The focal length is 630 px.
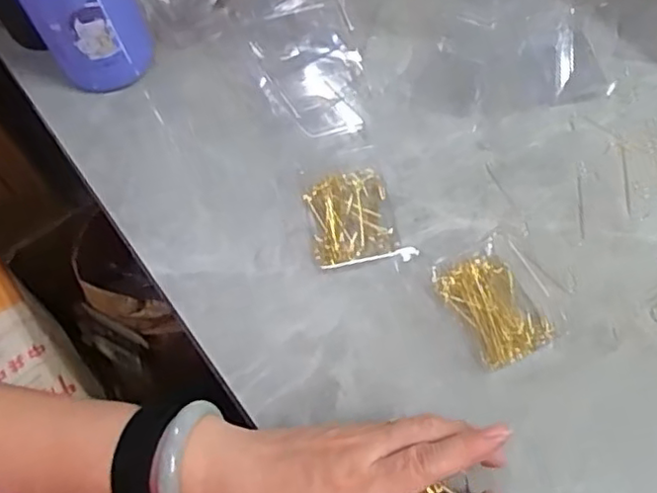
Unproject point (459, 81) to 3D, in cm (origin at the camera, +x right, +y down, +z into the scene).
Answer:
(10.2, -12.7, 48.9)

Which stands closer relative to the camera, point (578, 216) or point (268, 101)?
point (578, 216)

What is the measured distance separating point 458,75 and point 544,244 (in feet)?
0.51

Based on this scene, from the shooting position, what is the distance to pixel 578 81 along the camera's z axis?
1.571 ft

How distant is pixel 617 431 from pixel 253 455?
0.21m

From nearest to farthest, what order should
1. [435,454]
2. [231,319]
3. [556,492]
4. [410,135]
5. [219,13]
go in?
[435,454], [556,492], [231,319], [410,135], [219,13]

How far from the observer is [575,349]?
1.276 feet

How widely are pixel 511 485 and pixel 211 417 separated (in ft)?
0.57

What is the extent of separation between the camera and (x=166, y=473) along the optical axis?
32.5 cm

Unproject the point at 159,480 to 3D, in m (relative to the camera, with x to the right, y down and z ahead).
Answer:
(-0.086, 0.120, 0.324)

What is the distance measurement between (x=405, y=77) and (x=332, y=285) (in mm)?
182

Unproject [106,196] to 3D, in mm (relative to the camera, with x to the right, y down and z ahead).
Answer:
(-161, -36, 466)

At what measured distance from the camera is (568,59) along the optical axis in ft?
1.59

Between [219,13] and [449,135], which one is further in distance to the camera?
[219,13]

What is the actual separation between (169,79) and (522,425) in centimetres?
36.5

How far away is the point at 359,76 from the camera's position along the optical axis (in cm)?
49.7

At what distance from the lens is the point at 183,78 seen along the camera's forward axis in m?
0.51

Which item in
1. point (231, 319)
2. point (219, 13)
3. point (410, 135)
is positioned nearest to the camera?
point (231, 319)

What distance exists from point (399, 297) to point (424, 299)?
0.052ft

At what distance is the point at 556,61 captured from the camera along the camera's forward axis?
484mm

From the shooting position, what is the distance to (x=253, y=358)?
400 millimetres

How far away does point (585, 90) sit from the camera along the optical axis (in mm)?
476

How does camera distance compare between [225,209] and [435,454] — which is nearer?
[435,454]
